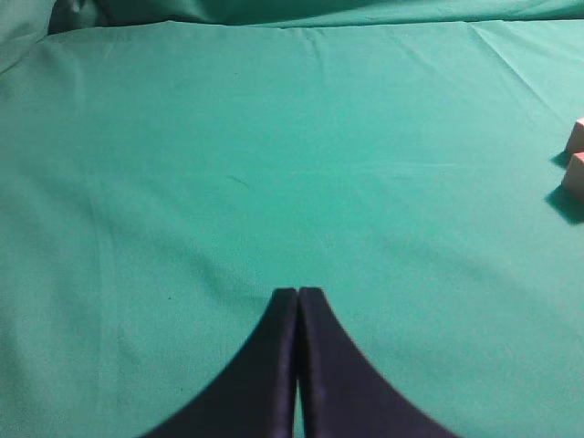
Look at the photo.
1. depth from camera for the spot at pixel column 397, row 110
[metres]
0.425 metres
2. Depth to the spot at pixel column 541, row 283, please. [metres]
0.272 metres
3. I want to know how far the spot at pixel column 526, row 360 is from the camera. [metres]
0.235 metres
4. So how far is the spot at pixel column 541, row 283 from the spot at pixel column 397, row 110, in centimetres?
21.0 centimetres
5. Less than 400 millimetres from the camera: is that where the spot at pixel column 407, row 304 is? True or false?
True
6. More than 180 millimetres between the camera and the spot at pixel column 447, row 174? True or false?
True
